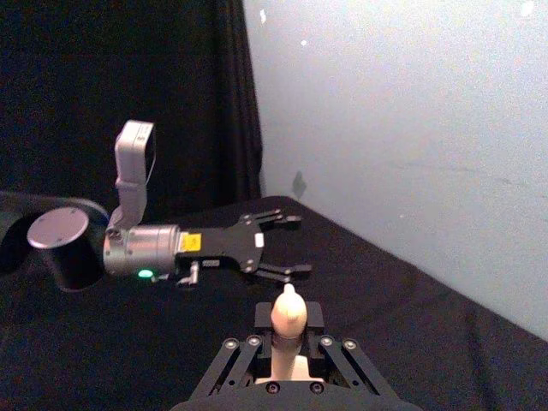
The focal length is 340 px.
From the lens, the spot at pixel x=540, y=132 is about 356 millimeters away.
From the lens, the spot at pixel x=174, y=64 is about 890 millimeters away.
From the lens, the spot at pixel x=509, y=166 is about 391 millimeters away.
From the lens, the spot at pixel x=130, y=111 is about 876 millimeters away.
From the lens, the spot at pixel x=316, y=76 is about 687 millimeters away.
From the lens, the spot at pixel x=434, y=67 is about 449 millimeters away.
